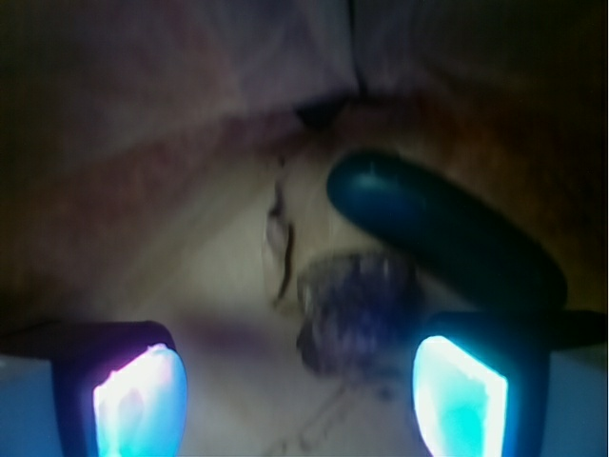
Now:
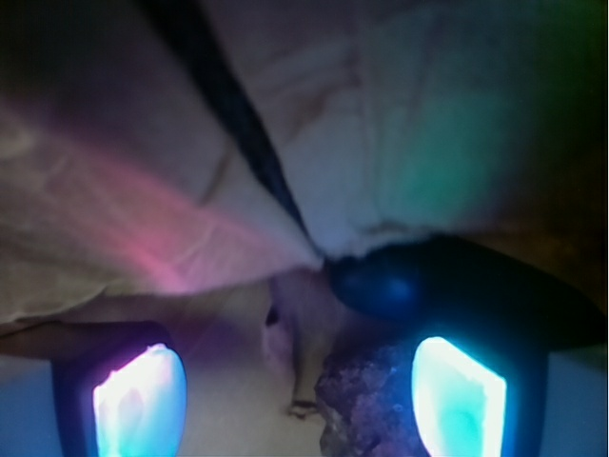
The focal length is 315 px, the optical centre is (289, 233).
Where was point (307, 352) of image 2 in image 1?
[300, 260]
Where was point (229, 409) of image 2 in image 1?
[226, 299]
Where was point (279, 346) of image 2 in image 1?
[276, 242]
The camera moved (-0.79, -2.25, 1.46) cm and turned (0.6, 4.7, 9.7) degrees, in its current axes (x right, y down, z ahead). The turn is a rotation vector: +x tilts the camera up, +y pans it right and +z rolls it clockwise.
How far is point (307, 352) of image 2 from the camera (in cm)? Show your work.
Match in image 1: (300, 260)
Lens distortion: small
Without the rotation = (300, 260) rotated by (-0.6, -4.7, -9.7) degrees = (279, 263)
Parallax in y = 263 - 352 = -89 px
Pixels from centre = 263 - 233 = 30 px
Depth = (focal length × move down - pixels from centre × move ahead) / parallax = (315 × (-2.25) - 30 × 1.46) / (-89) = (-708.75 - 43.8) / (-89) = -752.55 / (-89) = 8.5 cm
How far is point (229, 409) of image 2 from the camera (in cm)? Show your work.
Match in image 1: (226, 299)
Lens distortion: small
Without the rotation = (226, 299) rotated by (-0.6, -4.7, -9.7) degrees = (211, 316)
Parallax in y = 316 - 409 = -93 px
Pixels from centre = 316 - 233 = 83 px
Depth = (focal length × move down - pixels from centre × move ahead) / parallax = (315 × (-2.25) - 83 × 1.46) / (-93) = (-708.75 - 121.18) / (-93) = -829.93 / (-93) = 8.9 cm
